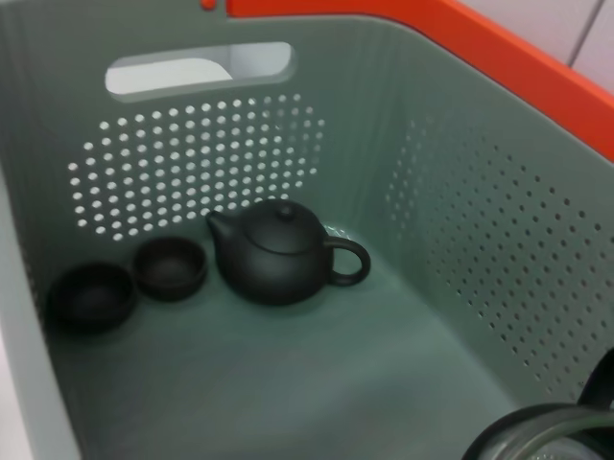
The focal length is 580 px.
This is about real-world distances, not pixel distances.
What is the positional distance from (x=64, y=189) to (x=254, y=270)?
120mm

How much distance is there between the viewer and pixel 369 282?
422 mm

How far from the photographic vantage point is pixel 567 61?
30.9cm

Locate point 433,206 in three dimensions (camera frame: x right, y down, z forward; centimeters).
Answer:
(7.8, -1.7, 37.8)

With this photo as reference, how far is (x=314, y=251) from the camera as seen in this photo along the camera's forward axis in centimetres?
37.6

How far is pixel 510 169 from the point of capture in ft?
1.048

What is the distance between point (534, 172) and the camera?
1.008ft

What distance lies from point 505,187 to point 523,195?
0.041 feet

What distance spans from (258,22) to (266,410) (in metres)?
0.221

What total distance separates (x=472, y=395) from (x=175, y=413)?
0.180m

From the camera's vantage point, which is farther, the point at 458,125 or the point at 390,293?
the point at 390,293

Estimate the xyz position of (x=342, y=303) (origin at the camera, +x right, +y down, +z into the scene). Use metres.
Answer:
(0.020, 0.049, 0.404)

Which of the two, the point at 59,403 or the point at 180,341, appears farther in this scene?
the point at 180,341

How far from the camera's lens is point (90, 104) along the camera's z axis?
1.013 ft

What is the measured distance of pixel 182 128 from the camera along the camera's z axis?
1.149ft

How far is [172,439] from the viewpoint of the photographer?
31.6cm

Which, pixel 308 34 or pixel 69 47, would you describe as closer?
pixel 69 47

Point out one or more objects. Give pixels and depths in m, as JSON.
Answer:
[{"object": "bin", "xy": [460, 220], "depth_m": 0.361}, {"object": "black teapot", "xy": [278, 253], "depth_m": 0.365}]
